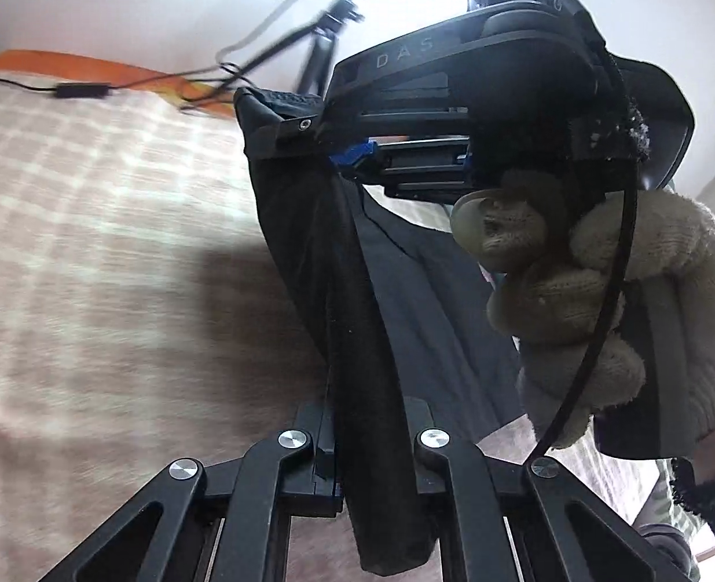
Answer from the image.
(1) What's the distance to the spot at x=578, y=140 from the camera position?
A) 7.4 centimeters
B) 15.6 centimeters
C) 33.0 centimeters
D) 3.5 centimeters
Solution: A)
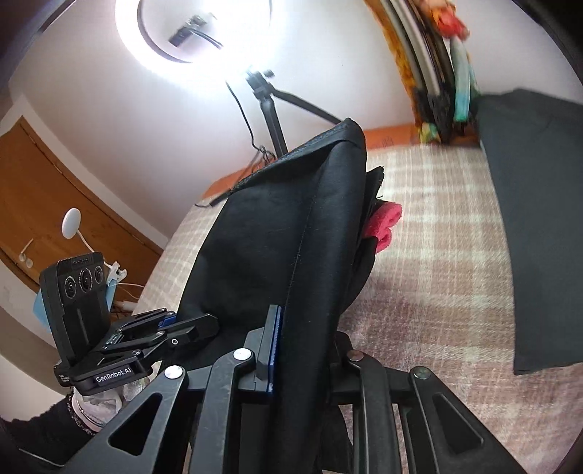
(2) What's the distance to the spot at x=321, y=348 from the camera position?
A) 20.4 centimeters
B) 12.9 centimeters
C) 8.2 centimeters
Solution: C)
